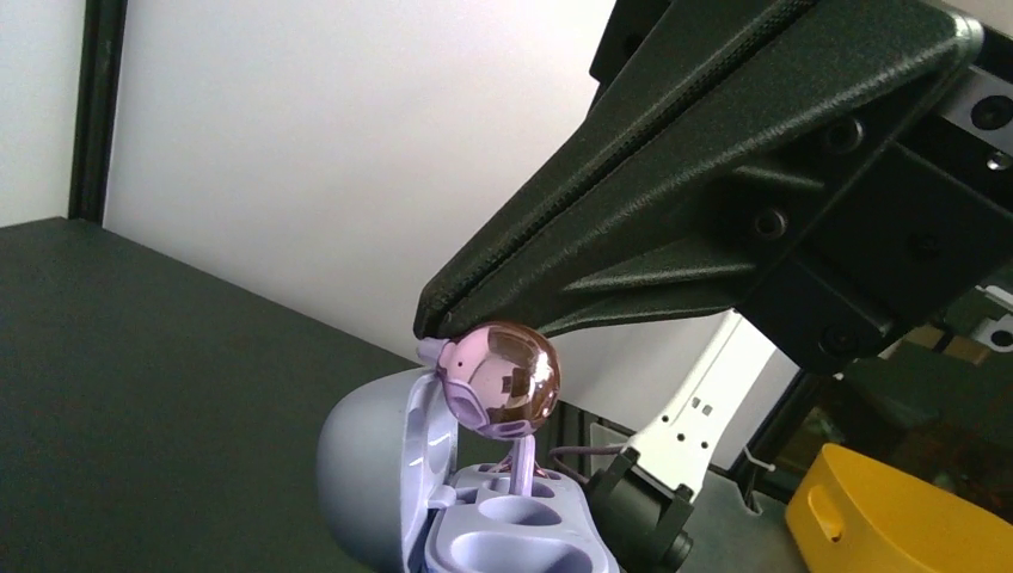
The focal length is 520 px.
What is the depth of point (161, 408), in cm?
47.0
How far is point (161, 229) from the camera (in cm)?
70.9
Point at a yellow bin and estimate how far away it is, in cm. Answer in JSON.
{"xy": [947, 530], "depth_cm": 68.6}
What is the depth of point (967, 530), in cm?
68.3
